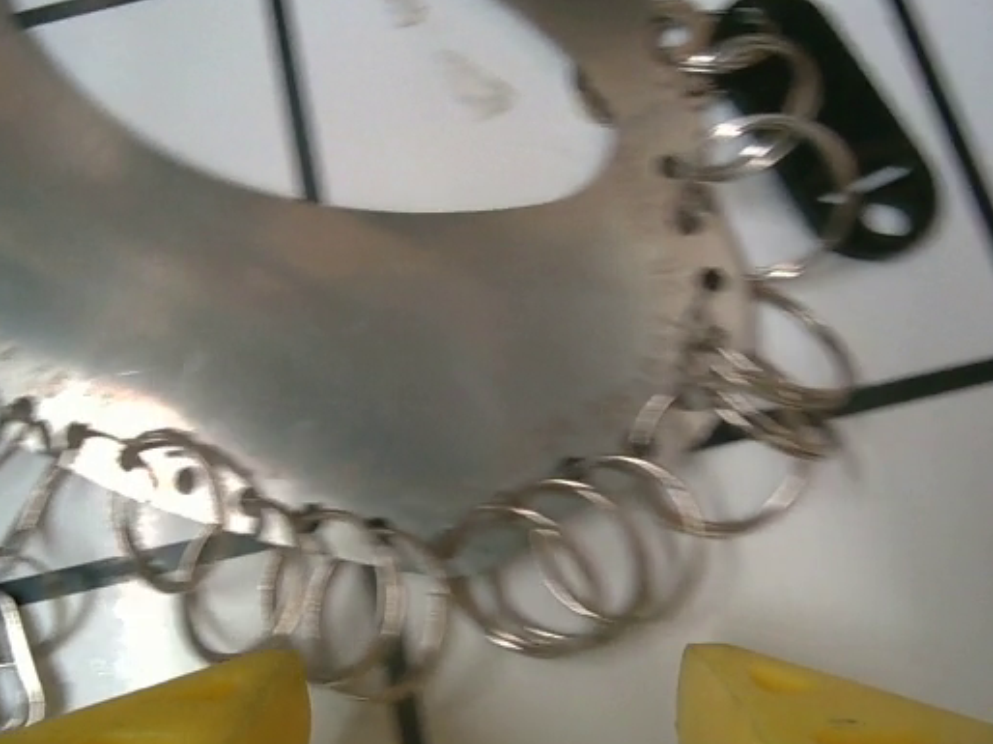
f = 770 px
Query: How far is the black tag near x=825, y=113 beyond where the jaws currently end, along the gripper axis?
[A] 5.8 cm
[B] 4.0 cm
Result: [A] 5.8 cm
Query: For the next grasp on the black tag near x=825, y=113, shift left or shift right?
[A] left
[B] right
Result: [B] right
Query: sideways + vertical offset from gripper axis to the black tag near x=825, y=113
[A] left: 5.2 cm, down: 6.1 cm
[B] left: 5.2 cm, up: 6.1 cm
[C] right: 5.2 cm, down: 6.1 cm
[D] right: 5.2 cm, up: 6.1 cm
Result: [D] right: 5.2 cm, up: 6.1 cm
